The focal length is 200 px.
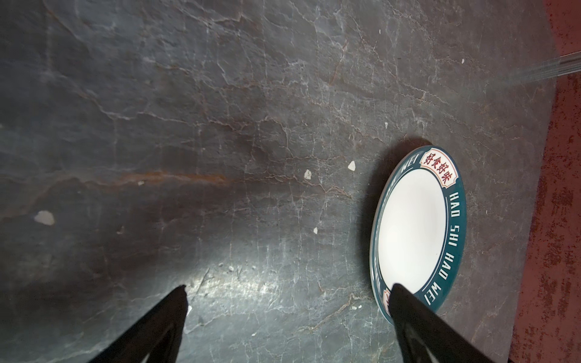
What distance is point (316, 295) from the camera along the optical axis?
17.1cm

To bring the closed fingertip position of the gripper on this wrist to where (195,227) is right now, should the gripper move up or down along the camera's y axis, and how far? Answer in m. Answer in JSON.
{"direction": "up", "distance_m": 0.025}

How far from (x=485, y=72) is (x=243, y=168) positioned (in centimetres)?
39.7

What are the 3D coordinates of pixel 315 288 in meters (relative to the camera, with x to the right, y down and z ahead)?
(0.023, 0.084, 0.170)

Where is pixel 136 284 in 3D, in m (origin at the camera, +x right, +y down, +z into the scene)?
(-0.081, 0.052, 0.109)

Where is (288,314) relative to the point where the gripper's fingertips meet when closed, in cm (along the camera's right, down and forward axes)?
(0.1, 4.6, 6.4)

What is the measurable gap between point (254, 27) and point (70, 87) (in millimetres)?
102

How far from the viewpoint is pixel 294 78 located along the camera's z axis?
14.9cm

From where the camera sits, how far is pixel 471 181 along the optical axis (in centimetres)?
30.6

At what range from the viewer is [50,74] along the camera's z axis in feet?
0.294

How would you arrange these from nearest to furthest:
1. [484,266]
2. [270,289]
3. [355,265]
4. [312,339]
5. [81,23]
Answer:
[81,23], [270,289], [312,339], [355,265], [484,266]

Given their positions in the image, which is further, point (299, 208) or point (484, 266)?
point (484, 266)

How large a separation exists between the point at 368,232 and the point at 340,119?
10.4cm

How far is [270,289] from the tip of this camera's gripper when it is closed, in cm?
6.1

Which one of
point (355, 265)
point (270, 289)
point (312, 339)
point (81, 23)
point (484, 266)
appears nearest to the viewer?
point (81, 23)

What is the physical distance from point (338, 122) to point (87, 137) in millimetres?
159

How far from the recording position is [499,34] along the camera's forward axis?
0.324m

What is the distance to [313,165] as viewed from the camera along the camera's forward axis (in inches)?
6.36

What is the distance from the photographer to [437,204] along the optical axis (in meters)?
0.245

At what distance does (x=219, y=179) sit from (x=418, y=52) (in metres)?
0.244

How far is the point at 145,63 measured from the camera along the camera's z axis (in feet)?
0.347

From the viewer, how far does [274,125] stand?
14.3 cm

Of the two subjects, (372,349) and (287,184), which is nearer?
(287,184)

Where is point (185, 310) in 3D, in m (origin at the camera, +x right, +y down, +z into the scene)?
(-0.048, 0.056, 0.095)

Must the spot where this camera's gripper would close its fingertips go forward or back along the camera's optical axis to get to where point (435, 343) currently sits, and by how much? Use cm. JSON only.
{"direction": "back", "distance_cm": 2.7}

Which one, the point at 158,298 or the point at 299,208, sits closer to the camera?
the point at 158,298

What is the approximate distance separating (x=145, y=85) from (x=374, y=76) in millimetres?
181
